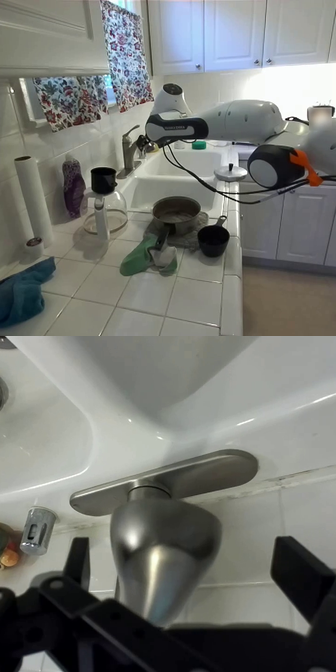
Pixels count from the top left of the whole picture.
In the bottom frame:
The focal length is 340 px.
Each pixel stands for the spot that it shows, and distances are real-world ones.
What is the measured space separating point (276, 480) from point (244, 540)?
0.077m

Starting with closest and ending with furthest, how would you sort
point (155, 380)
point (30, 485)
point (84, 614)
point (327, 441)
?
point (84, 614) < point (327, 441) < point (155, 380) < point (30, 485)

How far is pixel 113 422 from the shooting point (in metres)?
0.369

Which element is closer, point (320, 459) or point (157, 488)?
point (320, 459)

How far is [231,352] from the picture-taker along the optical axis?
38.5cm

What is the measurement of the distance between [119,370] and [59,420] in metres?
0.185

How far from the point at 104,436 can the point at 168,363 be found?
12.0 centimetres

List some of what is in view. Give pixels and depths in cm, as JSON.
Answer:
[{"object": "chrome cylinder", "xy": [38, 531], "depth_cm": 48.8}]

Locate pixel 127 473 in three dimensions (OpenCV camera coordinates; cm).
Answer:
(-5.0, -3.7, 41.6)

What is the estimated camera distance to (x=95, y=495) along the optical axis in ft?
1.467

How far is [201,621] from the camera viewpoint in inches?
15.07

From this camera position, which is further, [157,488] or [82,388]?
[157,488]

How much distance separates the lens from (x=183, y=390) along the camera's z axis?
395mm

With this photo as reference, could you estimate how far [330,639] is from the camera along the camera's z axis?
87 mm

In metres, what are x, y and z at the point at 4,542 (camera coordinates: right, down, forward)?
(-0.280, 0.066, 0.556)

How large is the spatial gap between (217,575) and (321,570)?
27.0 centimetres

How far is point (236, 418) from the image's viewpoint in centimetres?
34.2

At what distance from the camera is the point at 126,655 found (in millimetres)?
78
